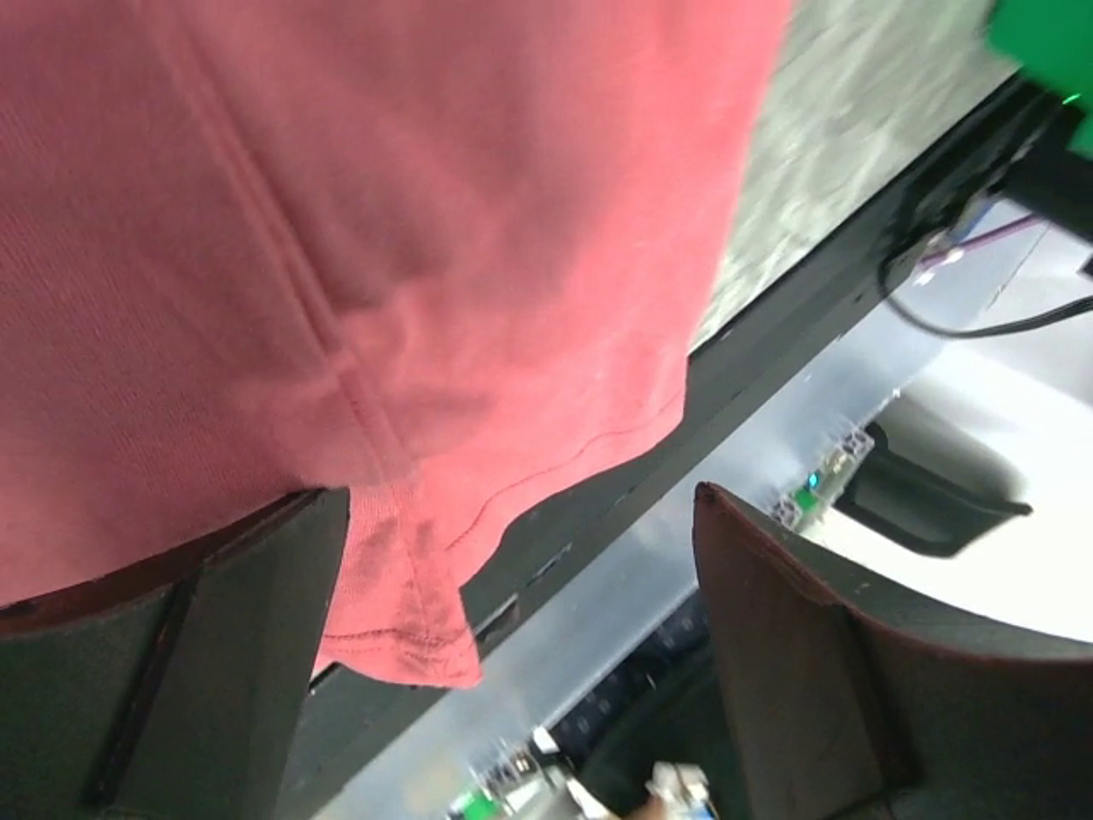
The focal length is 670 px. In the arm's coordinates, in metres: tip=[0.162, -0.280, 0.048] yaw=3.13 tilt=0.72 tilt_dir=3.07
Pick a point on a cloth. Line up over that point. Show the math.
Cloth: at (385, 248)
Where the gripper would land: (445, 418)
Gap right in the image: about -0.006 m
Gap up in the image: about 0.053 m
Image right, in the arm's axes = (cos(yaw), sin(yaw)) = (cos(3.13), sin(3.13)) = (-1.000, 0.012)
Image up, in the arm's axes = (-sin(yaw), cos(yaw)) = (-0.012, -1.000)
Move = gap right * image right + gap up * image up = -0.006 * (-1.000, 0.012) + 0.053 * (-0.012, -1.000) = (0.005, -0.053) m
New position = tip + move = (0.162, -0.280) + (0.005, -0.053) = (0.167, -0.333) m
Distance to move = sqrt(0.005^2 + (-0.053)^2) = 0.053 m
Lined up already (within 0.02 m)? 0.053 >= 0.02, so no
